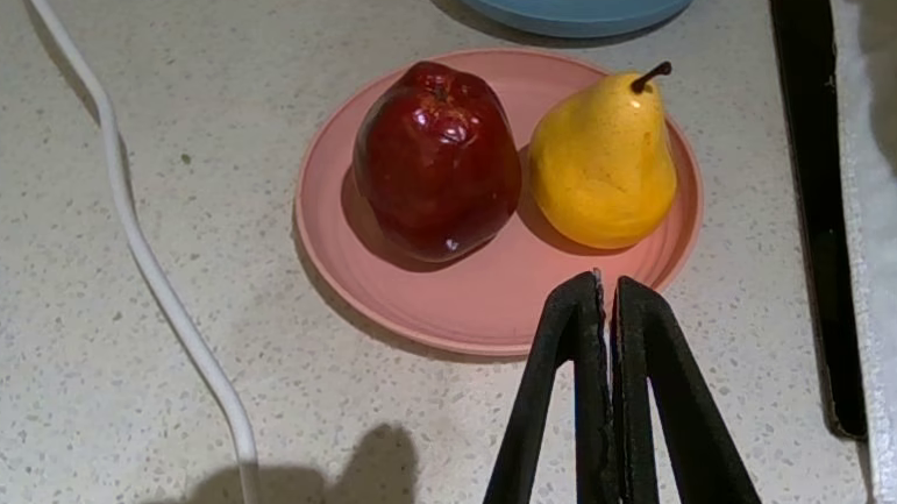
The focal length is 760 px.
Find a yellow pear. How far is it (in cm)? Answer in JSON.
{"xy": [597, 154], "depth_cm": 33.2}
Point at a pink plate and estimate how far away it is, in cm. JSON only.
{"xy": [462, 305], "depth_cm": 36.1}
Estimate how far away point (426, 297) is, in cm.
36.3
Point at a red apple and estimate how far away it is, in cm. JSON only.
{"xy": [436, 165], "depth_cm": 31.3}
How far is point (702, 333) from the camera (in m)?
0.36
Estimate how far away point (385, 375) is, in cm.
34.5
